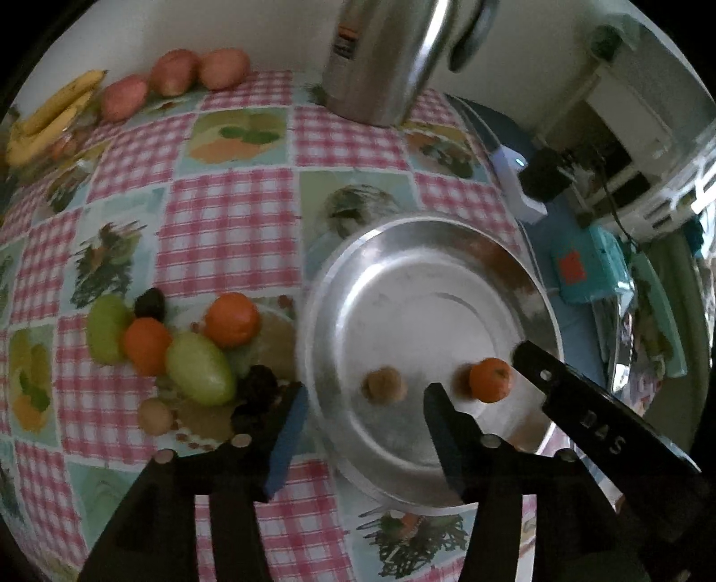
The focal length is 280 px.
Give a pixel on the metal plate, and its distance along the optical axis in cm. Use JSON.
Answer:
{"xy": [528, 287], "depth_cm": 22.7}

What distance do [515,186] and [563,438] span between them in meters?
0.304

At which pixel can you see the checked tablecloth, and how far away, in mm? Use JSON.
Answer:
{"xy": [228, 224], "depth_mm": 198}

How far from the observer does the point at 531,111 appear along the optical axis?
0.385 metres

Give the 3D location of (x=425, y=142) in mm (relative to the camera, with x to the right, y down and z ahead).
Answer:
(78, -215, 289)

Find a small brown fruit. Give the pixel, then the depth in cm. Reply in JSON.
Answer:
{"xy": [384, 385], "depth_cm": 18.4}

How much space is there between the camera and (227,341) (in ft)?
0.509

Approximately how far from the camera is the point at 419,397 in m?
0.200

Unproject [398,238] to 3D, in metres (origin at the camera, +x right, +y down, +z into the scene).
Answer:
(0.028, -0.060, 0.209)

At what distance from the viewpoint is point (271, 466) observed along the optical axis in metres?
0.070

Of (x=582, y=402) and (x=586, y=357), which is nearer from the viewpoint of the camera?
(x=582, y=402)

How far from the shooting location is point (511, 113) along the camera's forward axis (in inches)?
15.78

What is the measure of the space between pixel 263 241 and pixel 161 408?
146 mm

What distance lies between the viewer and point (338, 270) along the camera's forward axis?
0.179 m

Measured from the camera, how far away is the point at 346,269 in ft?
0.616

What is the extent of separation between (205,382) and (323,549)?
0.144 metres

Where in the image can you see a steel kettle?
(385, 58)

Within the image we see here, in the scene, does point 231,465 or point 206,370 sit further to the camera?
point 206,370

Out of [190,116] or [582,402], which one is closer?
[582,402]

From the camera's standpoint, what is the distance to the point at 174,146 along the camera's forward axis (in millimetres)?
203

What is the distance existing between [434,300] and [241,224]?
173 mm
